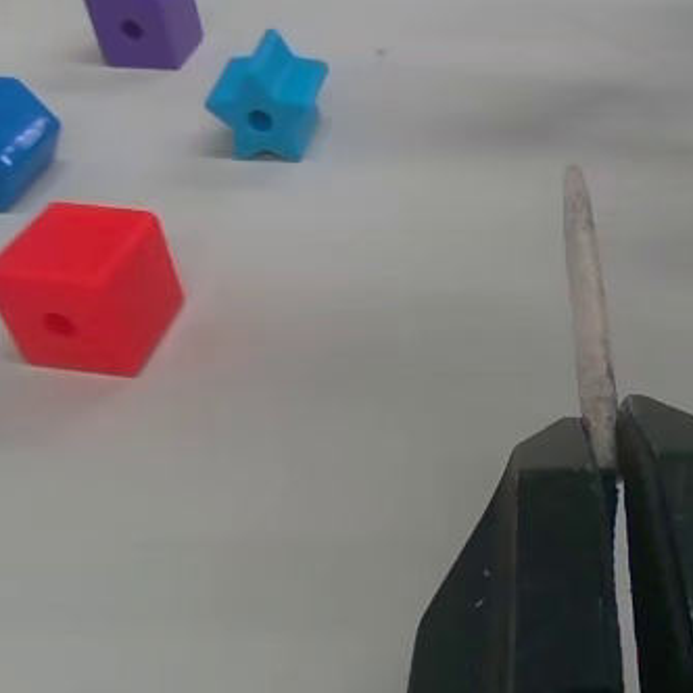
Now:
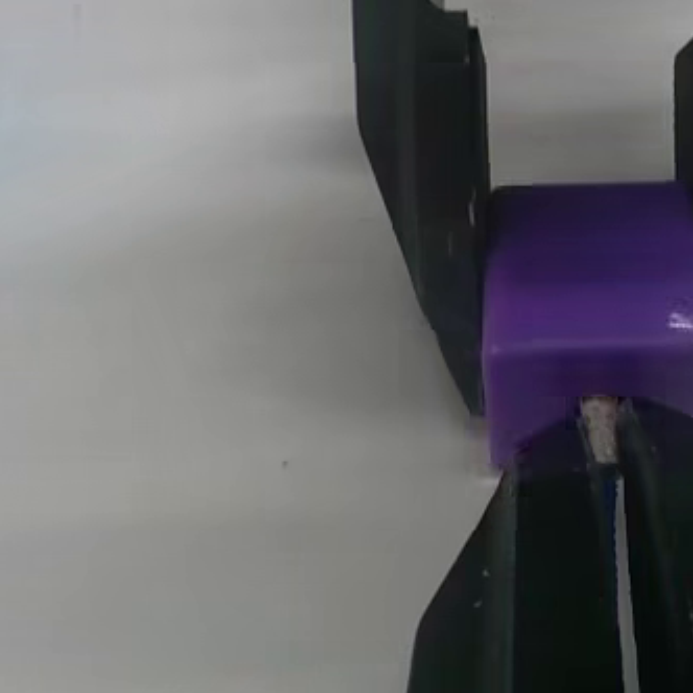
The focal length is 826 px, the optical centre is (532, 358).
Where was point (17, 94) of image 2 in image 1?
[344, 119]
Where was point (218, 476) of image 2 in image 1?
[484, 328]
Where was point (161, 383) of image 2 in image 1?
[449, 280]
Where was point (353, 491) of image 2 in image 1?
[561, 345]
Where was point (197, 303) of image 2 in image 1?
[467, 245]
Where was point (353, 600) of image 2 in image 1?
[561, 392]
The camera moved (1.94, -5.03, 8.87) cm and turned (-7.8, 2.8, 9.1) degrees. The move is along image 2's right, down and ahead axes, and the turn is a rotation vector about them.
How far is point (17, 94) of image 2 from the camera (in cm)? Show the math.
Match in image 1: (344, 119)
Lens distortion: too large to triangulate
Estimated depth ≈ 17.9 cm
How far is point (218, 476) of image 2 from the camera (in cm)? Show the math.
Match in image 1: (484, 328)
Lens distortion: small
With the camera's turn undone = (484, 328) rotated by (7.8, -2.8, -9.1) degrees = (429, 226)
Shift in y = 226 − 476 = -250 px
Pixels from centre = 226 − 358 = -132 px
Depth = (focal length × move down − pixels from centre × move ahead) / shift = (826 × (-5.03) − (-132) × 8.87) / (-250) = (-4154.78 − (-1170.84)) / (-250) = -2983.94 / (-250) = 11.9 cm
